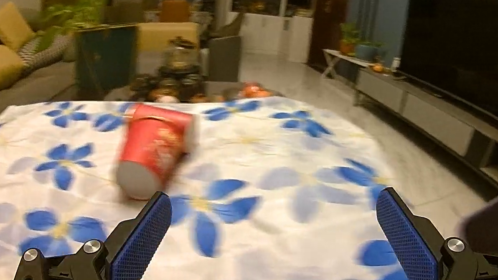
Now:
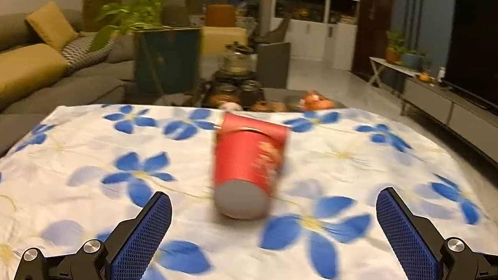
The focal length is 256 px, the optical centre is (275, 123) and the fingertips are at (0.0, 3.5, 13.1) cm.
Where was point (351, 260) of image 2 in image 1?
[232, 240]
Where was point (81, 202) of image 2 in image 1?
[17, 187]
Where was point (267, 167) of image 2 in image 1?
[160, 150]
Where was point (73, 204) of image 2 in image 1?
[11, 189]
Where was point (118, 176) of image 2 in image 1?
[48, 165]
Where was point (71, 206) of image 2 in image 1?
[9, 191]
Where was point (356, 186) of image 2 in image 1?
[251, 169]
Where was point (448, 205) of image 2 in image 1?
[354, 189]
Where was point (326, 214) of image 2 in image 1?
[216, 195]
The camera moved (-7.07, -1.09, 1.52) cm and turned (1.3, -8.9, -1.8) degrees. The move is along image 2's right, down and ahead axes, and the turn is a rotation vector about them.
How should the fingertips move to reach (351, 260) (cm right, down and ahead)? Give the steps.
Match in image 1: (232, 240)
Lens distortion: too large to triangulate
Depth by eye ≈ 17.9 cm
Right of the camera ≈ 6.2 cm
Down from the camera ≈ 11.1 cm
Offset = (right, down, depth) - fingertips = (6.2, 11.1, 17.9) - (0.0, 3.5, 13.1) = (6.2, 7.6, 4.8) cm
Would closing now pinch that exact spot? no
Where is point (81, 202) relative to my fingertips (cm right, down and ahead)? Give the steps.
Match in image 1: (17, 187)
Lens distortion: too large to triangulate
Depth by eye ≈ 19.3 cm
Right of the camera ≈ -19.7 cm
Down from the camera ≈ 7.9 cm
Offset = (right, down, depth) - fingertips = (-19.7, 7.9, 19.3) - (0.0, 3.5, 13.1) = (-19.7, 4.4, 6.2) cm
Would closing now pinch that exact spot? no
